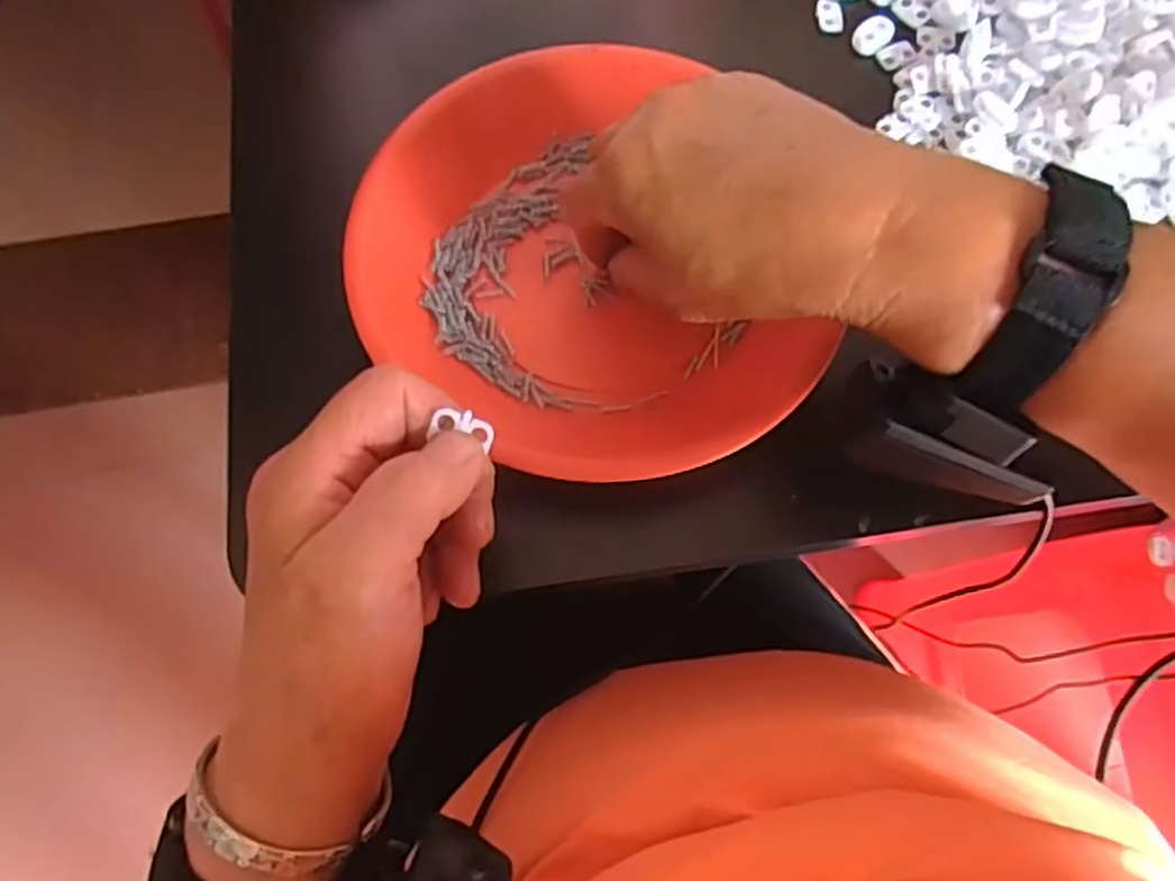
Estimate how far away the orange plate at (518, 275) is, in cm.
33.4
